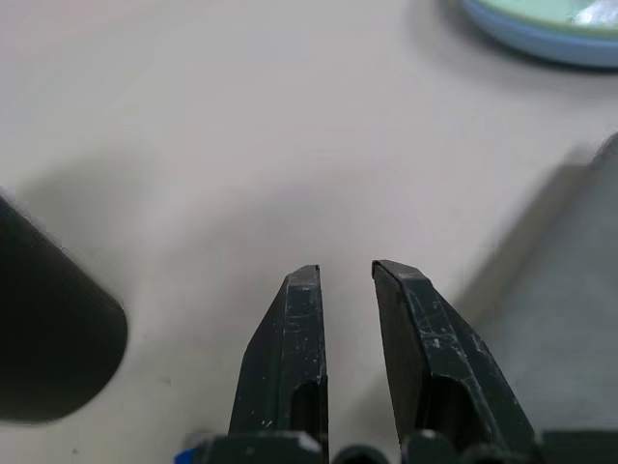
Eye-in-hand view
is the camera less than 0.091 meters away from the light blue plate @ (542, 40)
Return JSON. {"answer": false}
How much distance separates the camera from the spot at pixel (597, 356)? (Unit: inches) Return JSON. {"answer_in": 4.9}
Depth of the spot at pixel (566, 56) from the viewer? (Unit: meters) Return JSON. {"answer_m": 0.227}
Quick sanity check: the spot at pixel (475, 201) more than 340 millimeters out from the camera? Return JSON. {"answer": false}
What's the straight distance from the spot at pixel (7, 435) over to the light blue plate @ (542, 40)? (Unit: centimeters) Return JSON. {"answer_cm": 34.8}
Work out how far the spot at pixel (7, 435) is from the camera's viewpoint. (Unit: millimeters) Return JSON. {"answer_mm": 165}
